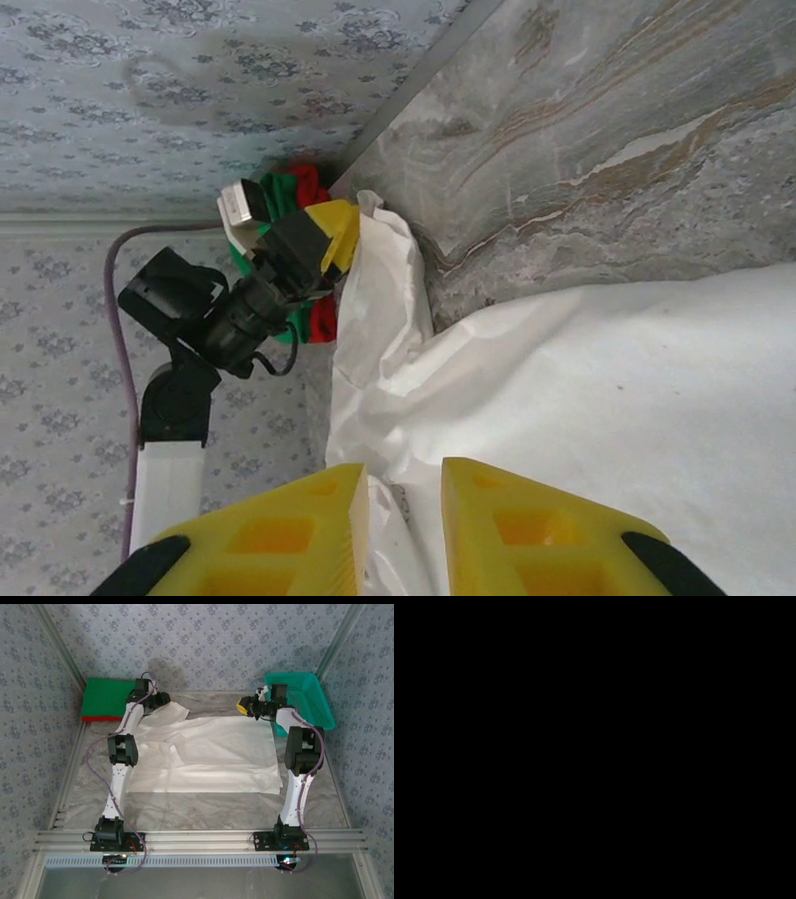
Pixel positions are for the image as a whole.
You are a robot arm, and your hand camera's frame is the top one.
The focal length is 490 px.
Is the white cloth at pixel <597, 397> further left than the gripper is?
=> No
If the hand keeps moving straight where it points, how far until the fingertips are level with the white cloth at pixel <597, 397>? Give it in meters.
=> Approximately 0.105 m
